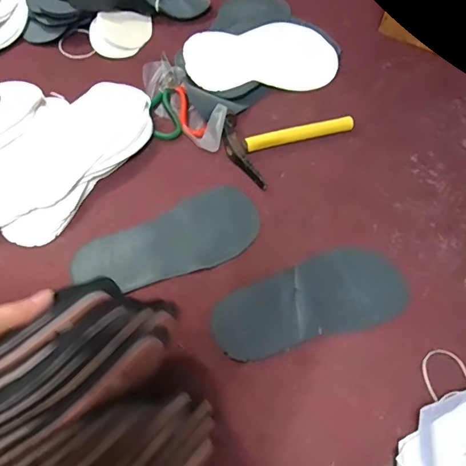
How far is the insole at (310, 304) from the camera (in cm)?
50.9
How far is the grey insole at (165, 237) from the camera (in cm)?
53.2
